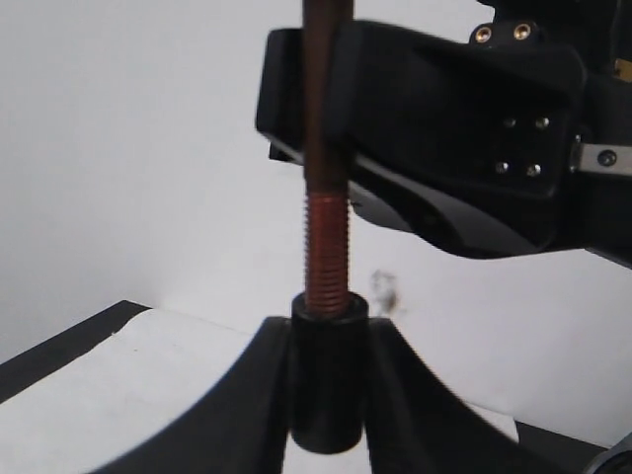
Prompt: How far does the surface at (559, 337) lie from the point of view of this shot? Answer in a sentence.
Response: I'd say 62.4 cm.

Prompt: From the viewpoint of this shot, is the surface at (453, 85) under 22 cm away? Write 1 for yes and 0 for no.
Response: 1

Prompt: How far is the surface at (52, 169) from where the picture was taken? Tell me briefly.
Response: About 80.8 cm from the camera.

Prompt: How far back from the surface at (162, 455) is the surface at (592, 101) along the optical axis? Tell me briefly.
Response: Roughly 7.1 cm.

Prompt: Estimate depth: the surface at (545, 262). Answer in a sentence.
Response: The camera is 59.6 cm from the surface at (545, 262).

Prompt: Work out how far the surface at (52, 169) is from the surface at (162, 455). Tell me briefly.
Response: About 85.9 cm.

